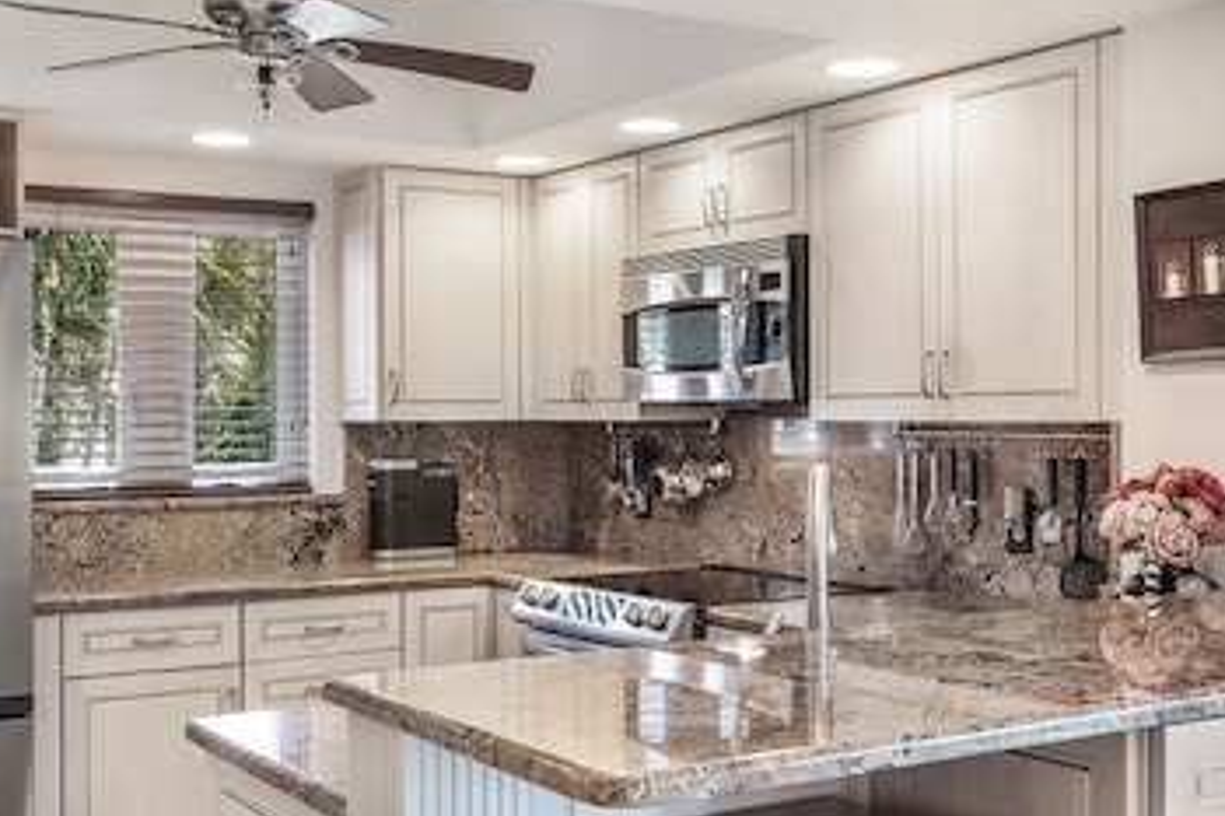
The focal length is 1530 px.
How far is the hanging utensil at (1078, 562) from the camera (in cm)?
345.3
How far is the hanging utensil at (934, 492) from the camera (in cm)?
387.1
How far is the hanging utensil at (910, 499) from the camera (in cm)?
393.8
